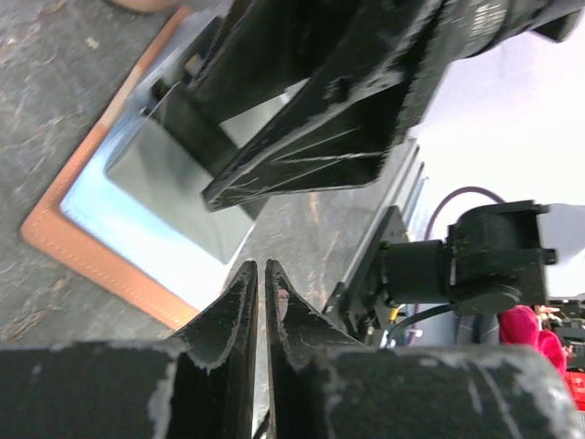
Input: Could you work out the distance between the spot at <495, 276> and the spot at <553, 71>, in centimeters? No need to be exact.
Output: About 37cm, straight-line.
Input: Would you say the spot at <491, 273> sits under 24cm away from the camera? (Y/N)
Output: N
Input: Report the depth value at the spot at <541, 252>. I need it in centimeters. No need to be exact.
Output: Close to 31cm.
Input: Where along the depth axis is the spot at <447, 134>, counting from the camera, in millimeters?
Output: About 637mm.
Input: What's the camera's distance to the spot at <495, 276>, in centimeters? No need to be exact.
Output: The spot at <495, 276> sits about 33cm away.
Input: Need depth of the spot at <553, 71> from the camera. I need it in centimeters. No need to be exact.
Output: Roughly 54cm from the viewpoint.
